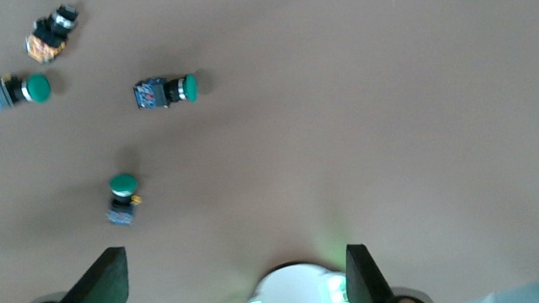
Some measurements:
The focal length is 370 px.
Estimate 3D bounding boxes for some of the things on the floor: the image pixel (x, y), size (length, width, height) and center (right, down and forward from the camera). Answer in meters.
small toy robot: [48, 39], [0.078, 0.042, 0.028], [-0.273, -0.151, 0.452] m
small toy robot: [153, 93], [0.082, 0.037, 0.030], [-0.141, -0.084, 0.505] m
small toy robot: [123, 202], [0.081, 0.044, 0.033], [-0.224, 0.073, 0.586] m

